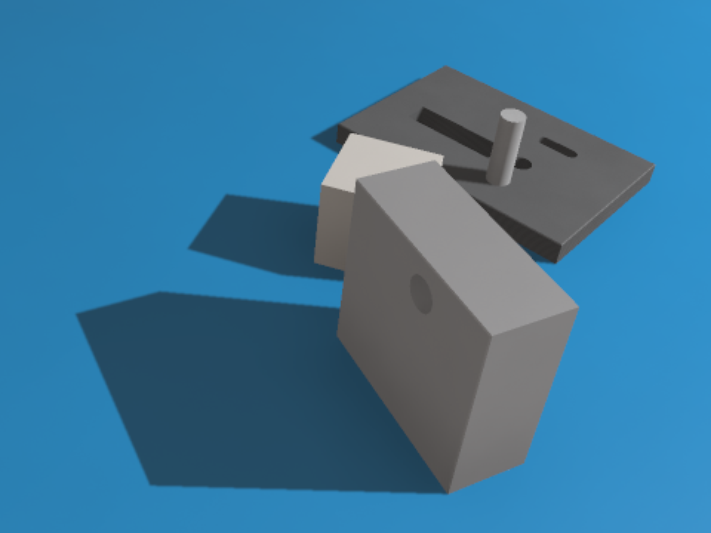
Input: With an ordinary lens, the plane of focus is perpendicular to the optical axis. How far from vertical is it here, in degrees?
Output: 41
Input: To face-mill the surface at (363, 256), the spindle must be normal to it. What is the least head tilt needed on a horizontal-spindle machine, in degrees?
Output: 0
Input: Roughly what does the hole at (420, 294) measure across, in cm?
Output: 1.4
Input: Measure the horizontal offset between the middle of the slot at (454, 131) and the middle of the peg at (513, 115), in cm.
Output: 4.4
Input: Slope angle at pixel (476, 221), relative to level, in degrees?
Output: 0
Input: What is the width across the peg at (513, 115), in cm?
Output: 1.2
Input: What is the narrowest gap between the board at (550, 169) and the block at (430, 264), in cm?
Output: 7.7
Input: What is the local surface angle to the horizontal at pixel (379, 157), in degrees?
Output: 0
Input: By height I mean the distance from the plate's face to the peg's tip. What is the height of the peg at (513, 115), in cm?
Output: 3.6
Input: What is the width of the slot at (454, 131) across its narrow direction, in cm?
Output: 1.4
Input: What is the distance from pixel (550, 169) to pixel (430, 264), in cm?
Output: 19.3
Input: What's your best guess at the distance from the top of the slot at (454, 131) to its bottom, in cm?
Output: 0.9
